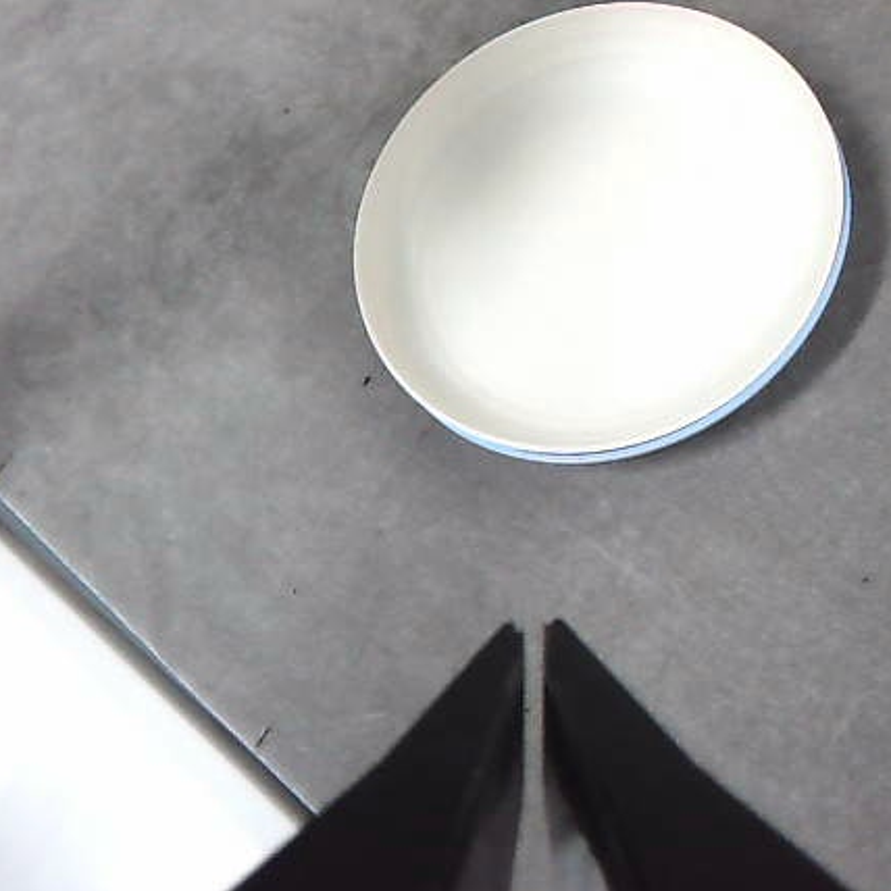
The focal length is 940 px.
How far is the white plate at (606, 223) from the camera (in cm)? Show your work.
True span ≈ 20.0 cm
Edge pixels: (424, 410), (779, 55)
Apparent span = √((779 − 424)² + (410 − 55)²) = 502 px
Distance = focal length × true span / apparent span = 940 × 20.0 / 502 = 37.5 cm
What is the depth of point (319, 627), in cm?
39.3
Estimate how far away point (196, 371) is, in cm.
46.7
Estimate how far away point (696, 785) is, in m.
0.081
